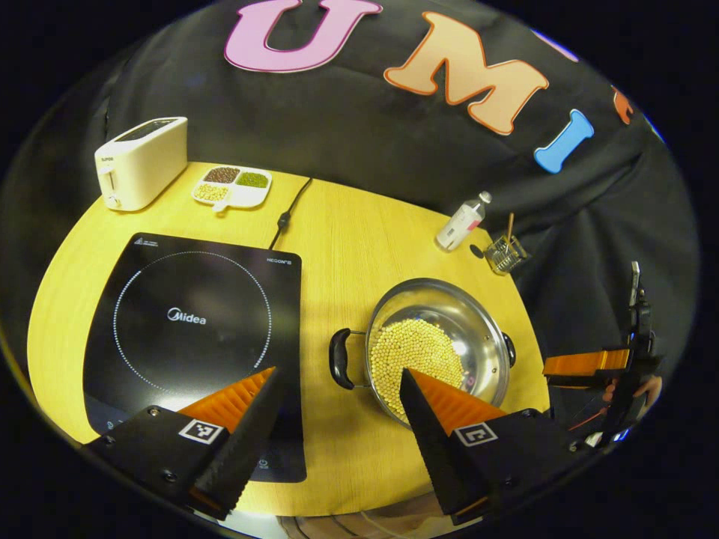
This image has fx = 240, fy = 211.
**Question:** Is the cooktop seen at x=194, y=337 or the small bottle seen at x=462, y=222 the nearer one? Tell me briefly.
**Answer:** Going with the cooktop.

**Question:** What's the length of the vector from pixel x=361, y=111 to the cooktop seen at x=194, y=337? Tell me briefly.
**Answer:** Looks like 53.3 cm.

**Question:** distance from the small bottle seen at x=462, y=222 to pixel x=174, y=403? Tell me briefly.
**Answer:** Estimated: 59.1 cm.

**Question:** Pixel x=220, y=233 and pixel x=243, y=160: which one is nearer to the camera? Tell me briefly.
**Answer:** Pixel x=220, y=233, by the look of it.

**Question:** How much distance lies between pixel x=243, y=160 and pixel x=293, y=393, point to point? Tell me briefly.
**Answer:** Looks like 56.6 cm.

